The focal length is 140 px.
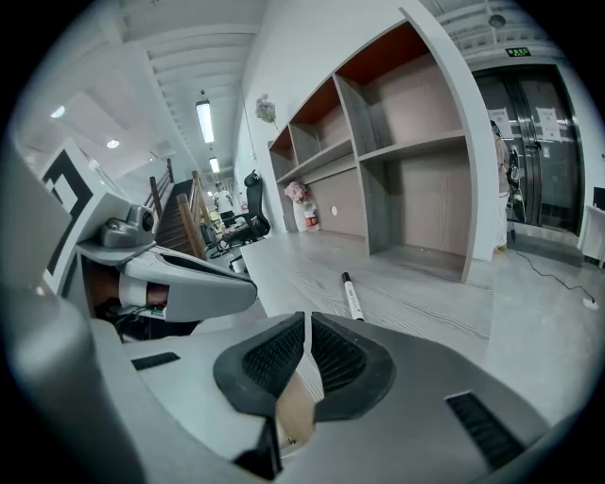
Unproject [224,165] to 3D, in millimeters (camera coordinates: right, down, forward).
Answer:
(-2505, -2393, 3763)

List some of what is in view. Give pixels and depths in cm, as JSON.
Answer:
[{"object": "marker", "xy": [352, 295], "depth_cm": 25.3}]

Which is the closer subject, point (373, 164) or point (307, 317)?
point (307, 317)

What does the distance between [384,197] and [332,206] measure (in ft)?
1.025

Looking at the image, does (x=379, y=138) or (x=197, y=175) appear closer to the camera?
(x=379, y=138)

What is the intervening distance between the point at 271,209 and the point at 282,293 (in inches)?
57.41

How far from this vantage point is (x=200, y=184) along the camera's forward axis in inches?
146.71

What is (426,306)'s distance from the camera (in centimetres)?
18.1

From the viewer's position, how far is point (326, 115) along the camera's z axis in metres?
0.484

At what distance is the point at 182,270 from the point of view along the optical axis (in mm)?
79

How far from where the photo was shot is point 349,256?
0.426m

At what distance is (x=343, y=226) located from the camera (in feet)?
2.171

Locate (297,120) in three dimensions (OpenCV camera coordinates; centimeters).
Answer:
(-3.4, -52.6, 50.1)

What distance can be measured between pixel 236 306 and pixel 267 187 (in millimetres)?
1651

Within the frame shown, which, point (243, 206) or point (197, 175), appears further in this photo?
point (197, 175)

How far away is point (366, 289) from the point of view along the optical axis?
0.268 meters

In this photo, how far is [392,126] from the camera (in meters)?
0.307

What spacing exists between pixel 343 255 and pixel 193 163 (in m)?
4.784
